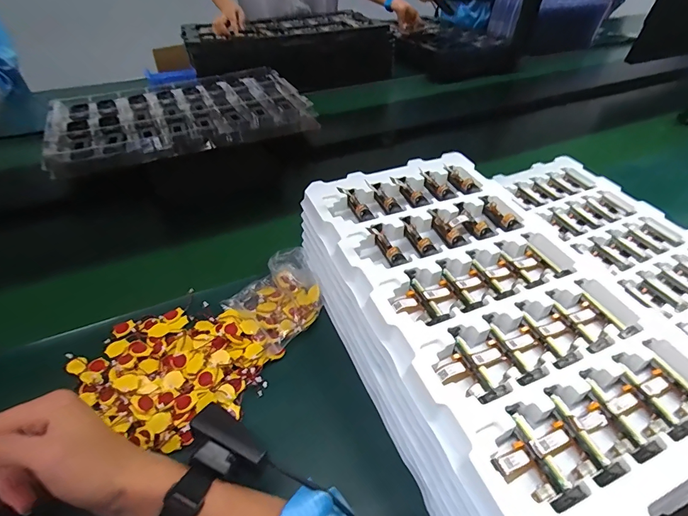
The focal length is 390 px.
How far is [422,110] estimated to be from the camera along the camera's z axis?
113.1cm

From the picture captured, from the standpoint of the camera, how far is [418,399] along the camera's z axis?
1.039ft

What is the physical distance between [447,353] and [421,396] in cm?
4.4

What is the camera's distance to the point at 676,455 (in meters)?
0.275

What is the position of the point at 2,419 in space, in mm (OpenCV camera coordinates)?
(-249, 118, 283)

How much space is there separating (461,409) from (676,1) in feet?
4.547

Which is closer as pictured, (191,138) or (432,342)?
(432,342)

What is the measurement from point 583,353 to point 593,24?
1.559m

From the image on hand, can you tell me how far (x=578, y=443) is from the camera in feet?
0.957

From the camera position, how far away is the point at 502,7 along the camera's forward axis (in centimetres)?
135.9

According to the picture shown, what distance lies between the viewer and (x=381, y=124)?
1122 millimetres

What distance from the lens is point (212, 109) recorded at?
0.837 meters

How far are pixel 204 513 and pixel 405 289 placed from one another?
0.810 feet

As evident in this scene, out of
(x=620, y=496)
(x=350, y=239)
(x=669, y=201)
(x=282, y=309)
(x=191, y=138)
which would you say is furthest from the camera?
(x=669, y=201)

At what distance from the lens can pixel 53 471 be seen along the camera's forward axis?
0.258 m

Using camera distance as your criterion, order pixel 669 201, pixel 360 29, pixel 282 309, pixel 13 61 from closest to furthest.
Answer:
pixel 282 309, pixel 669 201, pixel 360 29, pixel 13 61

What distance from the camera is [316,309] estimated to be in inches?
19.59

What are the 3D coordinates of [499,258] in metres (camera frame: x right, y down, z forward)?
(0.168, 0.001, 0.419)

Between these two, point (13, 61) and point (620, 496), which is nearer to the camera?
point (620, 496)

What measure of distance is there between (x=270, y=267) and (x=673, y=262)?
557 millimetres

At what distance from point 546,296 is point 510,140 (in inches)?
42.21

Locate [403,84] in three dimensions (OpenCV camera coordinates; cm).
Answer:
(17.2, -50.6, 113.0)

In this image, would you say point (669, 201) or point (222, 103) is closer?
point (222, 103)
